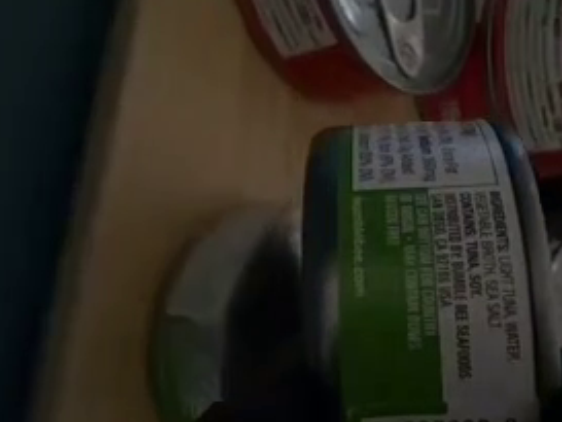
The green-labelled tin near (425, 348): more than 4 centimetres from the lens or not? yes
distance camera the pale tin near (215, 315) roughly 16.0 centimetres
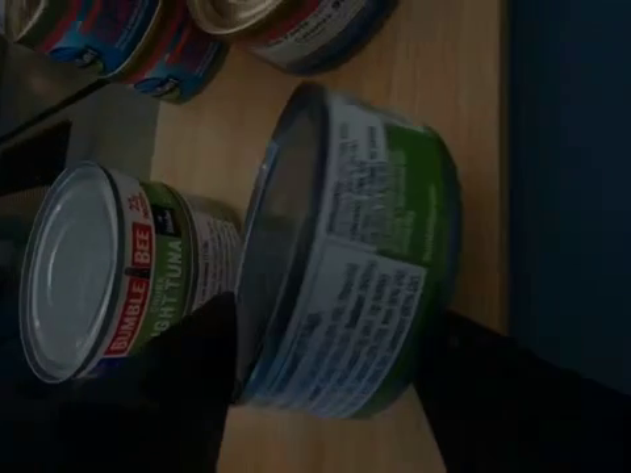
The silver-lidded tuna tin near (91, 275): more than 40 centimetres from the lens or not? no
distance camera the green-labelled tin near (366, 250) roughly 8.0 centimetres
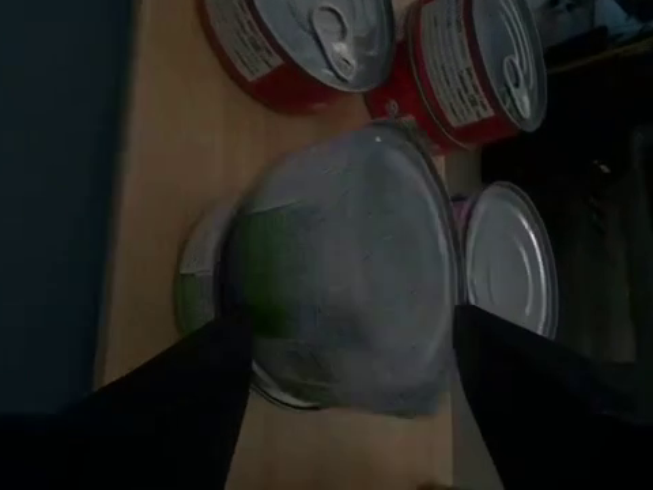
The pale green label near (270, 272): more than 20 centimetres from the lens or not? no
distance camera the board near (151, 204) roughly 15.3 centimetres
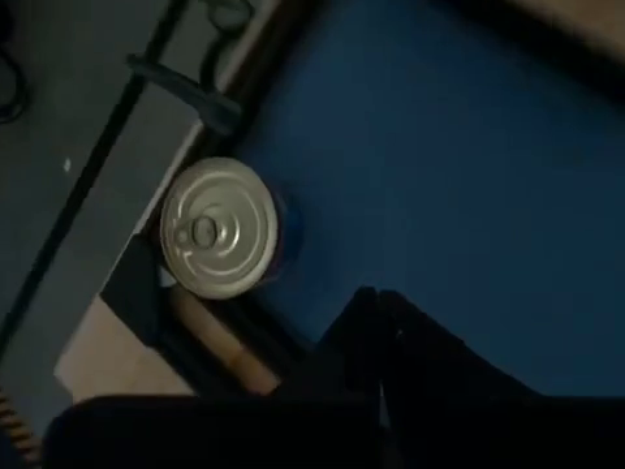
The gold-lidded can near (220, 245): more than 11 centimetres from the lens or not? yes
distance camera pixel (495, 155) roughly 23.7 centimetres
